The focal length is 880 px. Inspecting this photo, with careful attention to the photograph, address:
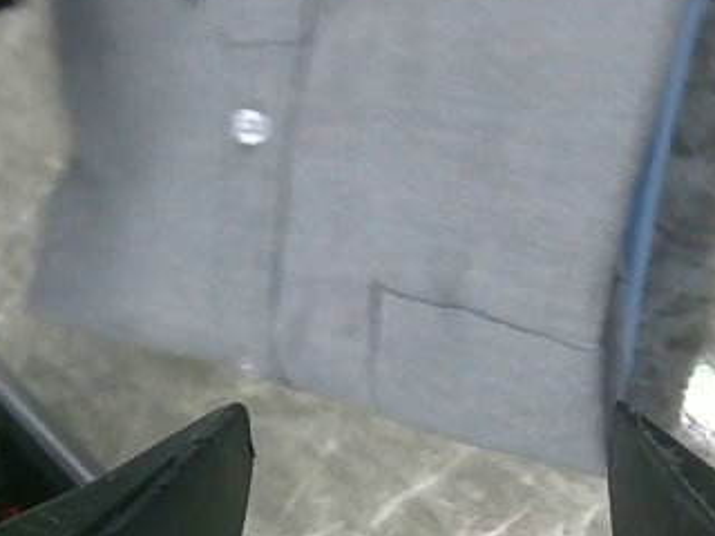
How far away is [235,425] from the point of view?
0.141 meters

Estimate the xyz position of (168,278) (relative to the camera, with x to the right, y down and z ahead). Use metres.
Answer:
(-0.072, 0.004, 0.347)

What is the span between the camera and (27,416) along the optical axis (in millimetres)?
502

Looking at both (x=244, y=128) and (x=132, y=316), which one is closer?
(x=244, y=128)

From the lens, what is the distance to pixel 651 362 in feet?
0.896

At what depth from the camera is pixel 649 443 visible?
11.6 cm

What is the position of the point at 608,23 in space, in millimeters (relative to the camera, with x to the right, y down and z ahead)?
(68, -66, 235)

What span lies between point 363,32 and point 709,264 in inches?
5.16

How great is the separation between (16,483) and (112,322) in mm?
173

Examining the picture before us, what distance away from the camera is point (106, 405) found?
1.508 feet

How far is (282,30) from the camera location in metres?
0.304

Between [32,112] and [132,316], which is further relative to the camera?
[32,112]

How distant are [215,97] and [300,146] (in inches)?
1.85

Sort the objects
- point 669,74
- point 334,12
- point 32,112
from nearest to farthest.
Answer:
point 669,74
point 334,12
point 32,112

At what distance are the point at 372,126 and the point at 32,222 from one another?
279 mm

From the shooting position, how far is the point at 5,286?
515 millimetres

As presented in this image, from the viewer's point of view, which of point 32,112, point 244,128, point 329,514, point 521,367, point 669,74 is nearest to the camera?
point 669,74

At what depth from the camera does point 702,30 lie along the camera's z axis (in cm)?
26.1

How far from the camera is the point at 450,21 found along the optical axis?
0.268 metres

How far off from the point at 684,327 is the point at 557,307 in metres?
0.054

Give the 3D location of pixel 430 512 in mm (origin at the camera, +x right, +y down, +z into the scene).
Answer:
(28, 94, 330)
